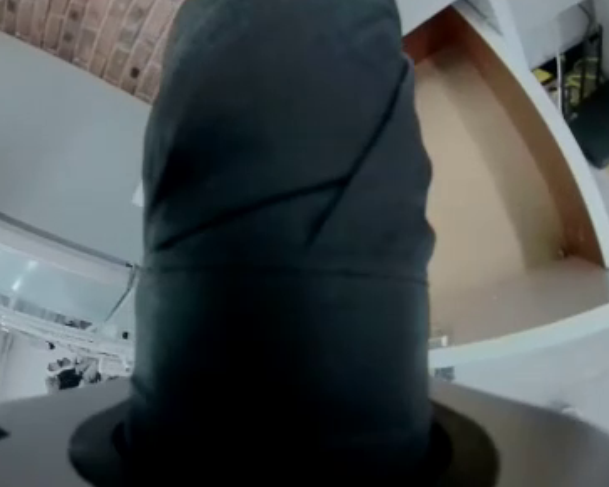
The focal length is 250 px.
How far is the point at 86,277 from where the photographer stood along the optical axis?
1.200ft

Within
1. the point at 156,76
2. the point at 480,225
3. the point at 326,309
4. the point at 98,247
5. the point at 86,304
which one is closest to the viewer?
the point at 326,309

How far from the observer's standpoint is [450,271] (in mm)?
276

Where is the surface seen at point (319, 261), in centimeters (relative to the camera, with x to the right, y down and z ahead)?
(0.3, 0.4, 5.3)

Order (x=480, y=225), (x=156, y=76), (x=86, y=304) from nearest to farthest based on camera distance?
(x=480, y=225) → (x=86, y=304) → (x=156, y=76)

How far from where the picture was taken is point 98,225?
0.413 metres

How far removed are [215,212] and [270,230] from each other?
0.044 ft

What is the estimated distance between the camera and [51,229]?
0.337 m

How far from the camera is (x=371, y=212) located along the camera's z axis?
0.059 metres

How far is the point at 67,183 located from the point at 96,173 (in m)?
0.070

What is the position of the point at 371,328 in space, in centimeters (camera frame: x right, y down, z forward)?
(1.5, 1.9, 5.4)

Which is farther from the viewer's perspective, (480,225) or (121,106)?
(121,106)

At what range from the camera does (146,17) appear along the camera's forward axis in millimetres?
451

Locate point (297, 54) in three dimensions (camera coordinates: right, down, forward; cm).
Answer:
(-0.1, -4.4, 5.1)

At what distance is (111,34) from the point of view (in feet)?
1.504

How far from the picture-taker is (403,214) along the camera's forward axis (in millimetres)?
63

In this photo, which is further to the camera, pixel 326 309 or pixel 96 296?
pixel 96 296

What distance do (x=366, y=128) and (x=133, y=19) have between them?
823 mm

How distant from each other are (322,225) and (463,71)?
13.01 inches

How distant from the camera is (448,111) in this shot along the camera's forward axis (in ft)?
0.857

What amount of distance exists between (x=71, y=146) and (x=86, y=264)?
0.285 m

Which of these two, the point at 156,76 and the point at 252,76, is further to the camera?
the point at 156,76

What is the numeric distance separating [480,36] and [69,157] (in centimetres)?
70.2
